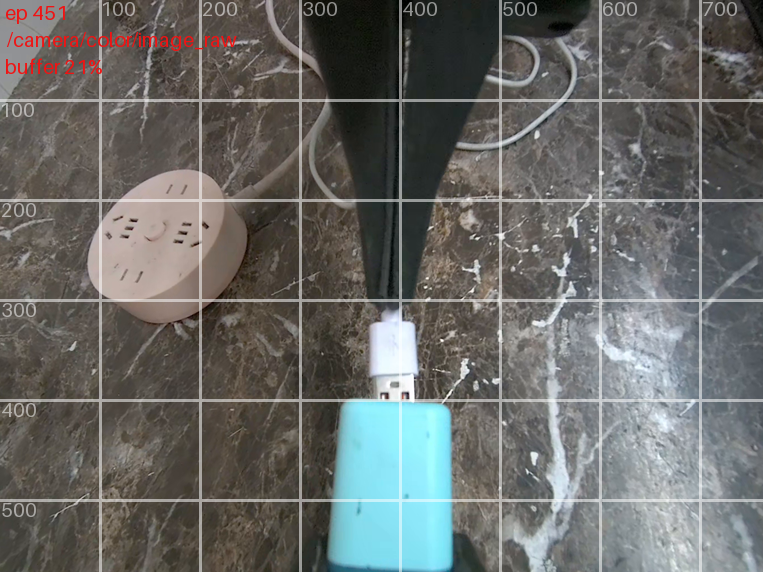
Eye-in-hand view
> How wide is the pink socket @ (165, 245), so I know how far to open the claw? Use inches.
The pink socket @ (165, 245): about 3.6 inches.
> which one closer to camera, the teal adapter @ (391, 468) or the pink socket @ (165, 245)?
The teal adapter, by the look of it.
